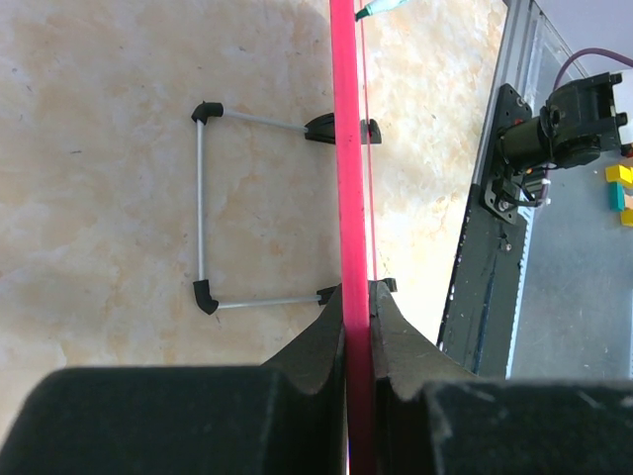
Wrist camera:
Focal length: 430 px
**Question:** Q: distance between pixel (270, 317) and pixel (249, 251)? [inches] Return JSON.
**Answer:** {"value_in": 2.1}

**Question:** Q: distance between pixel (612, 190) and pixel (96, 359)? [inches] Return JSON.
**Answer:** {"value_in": 32.9}

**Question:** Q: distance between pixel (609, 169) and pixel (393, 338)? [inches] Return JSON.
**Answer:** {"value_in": 32.8}

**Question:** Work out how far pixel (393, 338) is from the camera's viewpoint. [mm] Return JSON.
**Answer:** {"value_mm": 96}

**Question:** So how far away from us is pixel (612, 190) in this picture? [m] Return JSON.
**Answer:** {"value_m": 0.733}

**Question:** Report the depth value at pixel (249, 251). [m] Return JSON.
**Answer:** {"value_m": 0.344}

